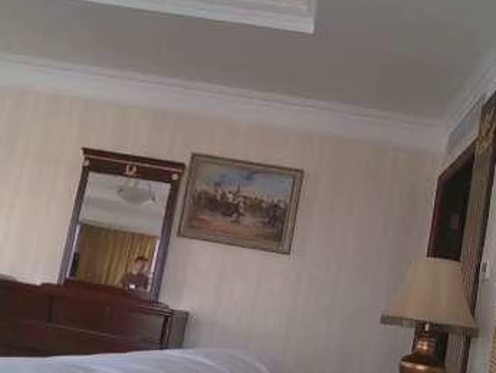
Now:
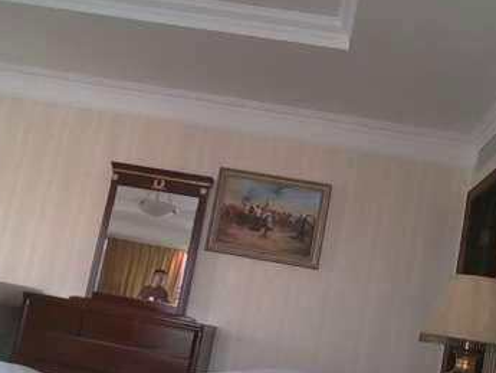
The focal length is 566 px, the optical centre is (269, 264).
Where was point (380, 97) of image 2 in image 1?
[349, 82]
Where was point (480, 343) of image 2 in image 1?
[440, 324]
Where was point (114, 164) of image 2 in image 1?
[85, 151]
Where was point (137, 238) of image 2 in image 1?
[112, 225]
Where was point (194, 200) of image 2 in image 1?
[166, 186]
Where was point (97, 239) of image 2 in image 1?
[68, 226]
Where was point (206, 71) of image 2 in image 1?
[175, 56]
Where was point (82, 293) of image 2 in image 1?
[54, 279]
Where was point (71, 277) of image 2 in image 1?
[43, 264]
